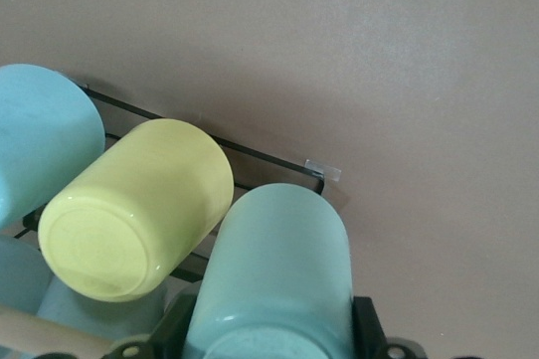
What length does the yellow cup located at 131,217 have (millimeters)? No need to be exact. Around 96mm, longest side.
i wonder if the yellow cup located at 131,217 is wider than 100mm No.
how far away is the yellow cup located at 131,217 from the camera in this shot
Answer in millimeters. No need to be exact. Looks like 153mm.
